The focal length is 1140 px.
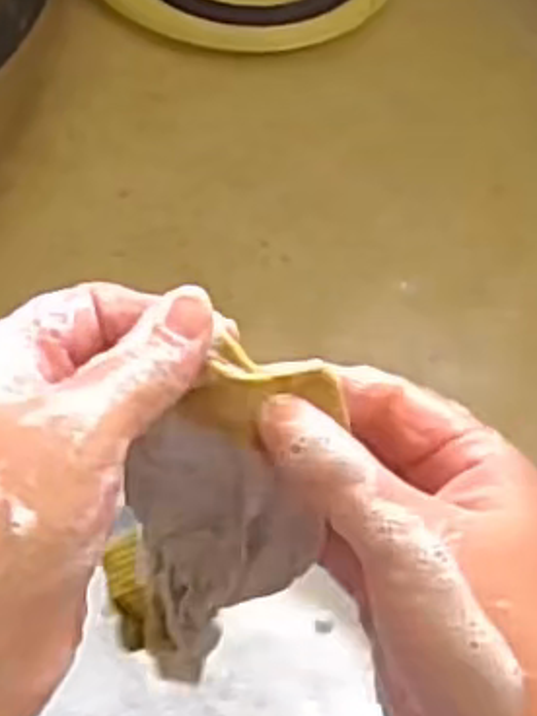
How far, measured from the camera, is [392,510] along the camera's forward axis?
0.919ft

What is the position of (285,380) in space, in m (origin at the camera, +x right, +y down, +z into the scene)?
(0.004, 0.006, 0.291)

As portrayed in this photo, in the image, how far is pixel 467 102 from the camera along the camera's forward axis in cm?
104.5

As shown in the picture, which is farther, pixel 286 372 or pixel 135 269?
pixel 135 269

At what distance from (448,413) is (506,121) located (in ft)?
2.589

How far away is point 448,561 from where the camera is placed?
10.71 inches

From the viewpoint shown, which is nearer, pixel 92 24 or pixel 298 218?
pixel 298 218

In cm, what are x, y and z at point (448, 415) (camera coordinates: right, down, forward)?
(4.8, 1.5, 30.8)

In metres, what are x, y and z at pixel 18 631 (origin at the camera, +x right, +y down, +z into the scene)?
(-0.054, 0.059, 0.246)

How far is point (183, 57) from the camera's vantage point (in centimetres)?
106.3

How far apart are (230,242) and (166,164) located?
107 mm

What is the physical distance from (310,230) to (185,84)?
207mm

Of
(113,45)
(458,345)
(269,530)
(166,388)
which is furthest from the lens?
(113,45)

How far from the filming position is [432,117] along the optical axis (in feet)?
3.375

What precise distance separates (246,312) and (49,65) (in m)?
0.318

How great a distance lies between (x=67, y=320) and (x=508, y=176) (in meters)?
0.777

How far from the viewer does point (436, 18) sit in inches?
42.71

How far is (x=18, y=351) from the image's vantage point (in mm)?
282

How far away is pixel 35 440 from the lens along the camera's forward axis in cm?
25.0

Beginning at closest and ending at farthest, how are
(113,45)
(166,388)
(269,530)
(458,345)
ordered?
(166,388) → (269,530) → (458,345) → (113,45)

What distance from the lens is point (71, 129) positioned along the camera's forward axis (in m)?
0.997

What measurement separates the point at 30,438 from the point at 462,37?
921 mm

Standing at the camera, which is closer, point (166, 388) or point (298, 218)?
point (166, 388)
